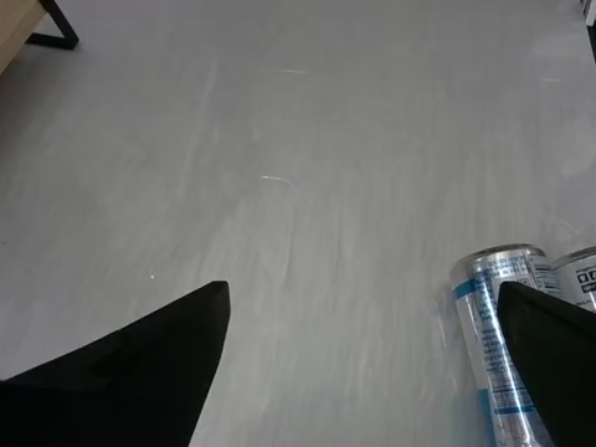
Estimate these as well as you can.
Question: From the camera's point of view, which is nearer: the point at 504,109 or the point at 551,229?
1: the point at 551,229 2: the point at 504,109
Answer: 1: the point at 551,229

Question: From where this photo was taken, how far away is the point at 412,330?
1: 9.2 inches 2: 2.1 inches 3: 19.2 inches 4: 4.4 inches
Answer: 1: 9.2 inches

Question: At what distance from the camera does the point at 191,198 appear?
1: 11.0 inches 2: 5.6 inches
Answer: 1: 11.0 inches

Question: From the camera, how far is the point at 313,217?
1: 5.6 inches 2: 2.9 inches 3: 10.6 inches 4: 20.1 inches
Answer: 3: 10.6 inches

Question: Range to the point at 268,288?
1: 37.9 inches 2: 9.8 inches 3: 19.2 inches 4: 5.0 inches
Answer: 2: 9.8 inches

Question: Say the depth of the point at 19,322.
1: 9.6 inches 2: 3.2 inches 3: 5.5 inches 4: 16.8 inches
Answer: 1: 9.6 inches

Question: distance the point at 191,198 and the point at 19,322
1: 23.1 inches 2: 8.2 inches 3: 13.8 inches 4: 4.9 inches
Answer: 4: 4.9 inches

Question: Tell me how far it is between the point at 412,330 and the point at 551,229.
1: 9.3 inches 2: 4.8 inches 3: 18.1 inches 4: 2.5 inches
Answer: 2: 4.8 inches

